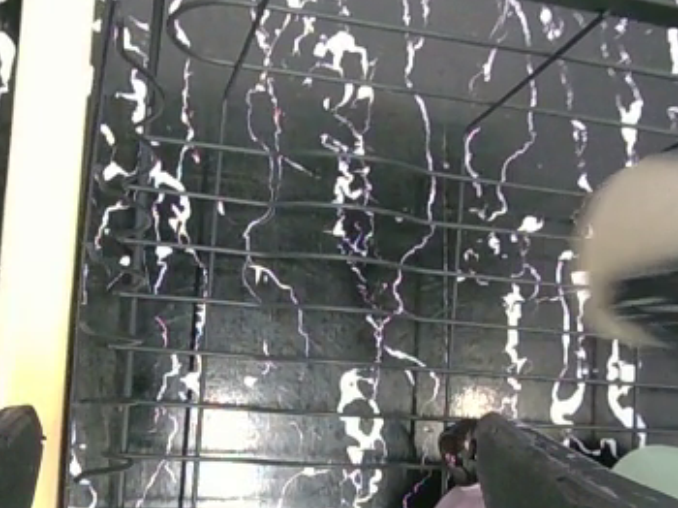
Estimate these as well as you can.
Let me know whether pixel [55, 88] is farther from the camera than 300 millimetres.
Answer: No
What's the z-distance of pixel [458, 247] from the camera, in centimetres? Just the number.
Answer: 44.5
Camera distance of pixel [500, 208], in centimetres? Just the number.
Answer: 45.8
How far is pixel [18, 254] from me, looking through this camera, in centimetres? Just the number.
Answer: 18.6
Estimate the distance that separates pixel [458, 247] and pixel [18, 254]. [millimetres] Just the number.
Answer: 298
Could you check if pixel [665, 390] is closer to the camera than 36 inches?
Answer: Yes
